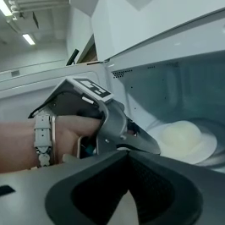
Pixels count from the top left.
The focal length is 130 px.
The real-world distance between the spot at pixel (58,58) and the spot at pixel (96,95) is approximately 5.511 m.
The estimated depth of the spot at pixel (34,99) from the camera is 0.293 m.
The spot at pixel (73,86) and the spot at pixel (58,58) differ in depth, and the closer of them is the spot at pixel (73,86).
Of the spot at pixel (89,145) and the spot at pixel (96,95), nearest the camera position is the spot at pixel (89,145).
Seen from the camera, the spot at pixel (82,124) lies at a depth of 0.149 m.
The spot at pixel (177,98) has a depth from the camera of 0.426 m.
